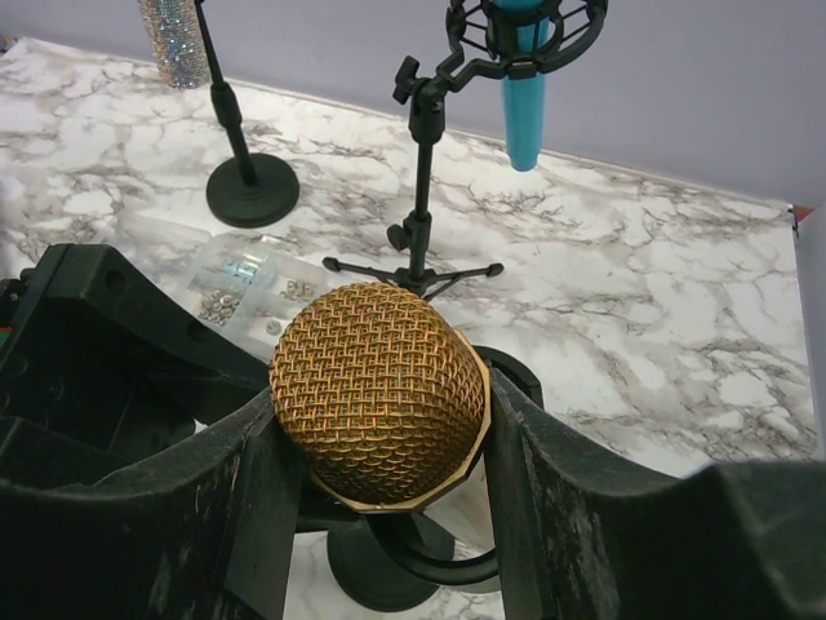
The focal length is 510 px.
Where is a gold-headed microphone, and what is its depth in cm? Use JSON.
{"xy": [382, 390], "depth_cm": 11.0}
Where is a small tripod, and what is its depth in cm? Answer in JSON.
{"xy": [429, 91], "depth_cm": 30.6}
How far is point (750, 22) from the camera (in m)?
0.50
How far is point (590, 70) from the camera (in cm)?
58.4
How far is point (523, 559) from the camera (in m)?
0.09
